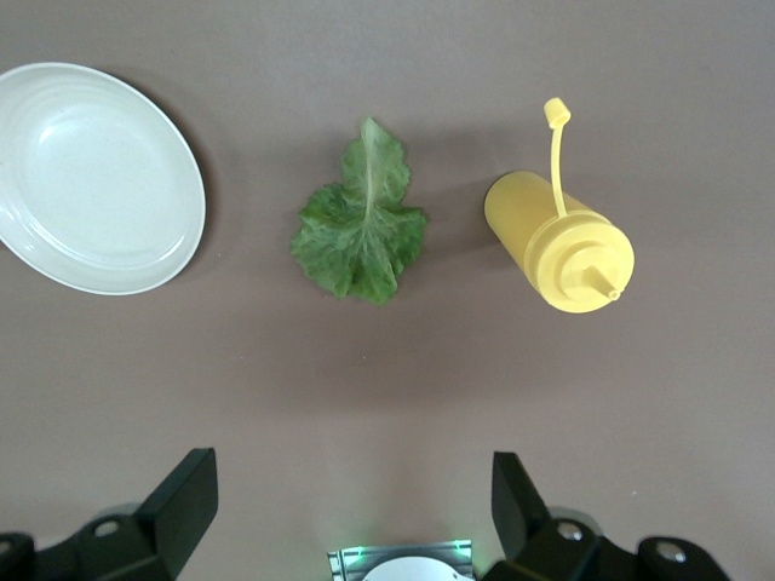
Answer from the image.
closer: the yellow squeeze bottle seen at x=563, y=248 or the green lettuce leaf seen at x=360, y=231: the yellow squeeze bottle
the green lettuce leaf seen at x=360, y=231 width estimate: 10.8 centimetres
depth of the cream-white plate seen at x=96, y=180: 41.7 centimetres
